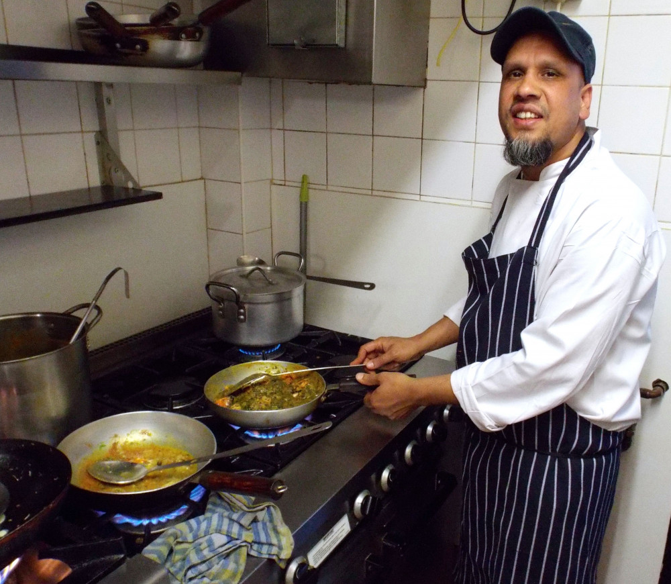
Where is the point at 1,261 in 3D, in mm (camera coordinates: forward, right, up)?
(1271, -677, 62)

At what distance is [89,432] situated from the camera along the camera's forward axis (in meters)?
1.10

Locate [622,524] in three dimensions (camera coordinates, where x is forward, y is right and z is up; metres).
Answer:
(1.44, 0.66, -0.54)

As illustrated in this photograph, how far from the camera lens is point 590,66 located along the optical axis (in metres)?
1.04

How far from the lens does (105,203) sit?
4.20 feet

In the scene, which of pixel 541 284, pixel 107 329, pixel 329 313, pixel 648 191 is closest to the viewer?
pixel 541 284

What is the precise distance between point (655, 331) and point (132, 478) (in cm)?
107

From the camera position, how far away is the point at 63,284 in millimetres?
1402

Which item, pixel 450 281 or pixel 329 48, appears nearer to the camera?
pixel 329 48

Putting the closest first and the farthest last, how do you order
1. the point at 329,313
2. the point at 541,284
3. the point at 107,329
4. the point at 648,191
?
1. the point at 541,284
2. the point at 648,191
3. the point at 107,329
4. the point at 329,313

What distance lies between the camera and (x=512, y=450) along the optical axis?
1.14m

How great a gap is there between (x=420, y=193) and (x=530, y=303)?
56 centimetres

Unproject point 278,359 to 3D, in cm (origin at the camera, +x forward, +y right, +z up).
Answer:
(150, -14, -16)

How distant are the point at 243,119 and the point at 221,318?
0.54 meters

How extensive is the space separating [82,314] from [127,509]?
0.71 metres

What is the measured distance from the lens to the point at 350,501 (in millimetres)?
1086

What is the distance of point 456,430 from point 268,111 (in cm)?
97

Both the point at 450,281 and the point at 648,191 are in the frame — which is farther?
the point at 450,281

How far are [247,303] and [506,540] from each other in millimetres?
729

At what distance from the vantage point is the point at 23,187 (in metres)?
1.31

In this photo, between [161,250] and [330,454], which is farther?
[161,250]

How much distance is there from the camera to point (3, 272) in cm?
128

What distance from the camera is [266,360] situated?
139 centimetres
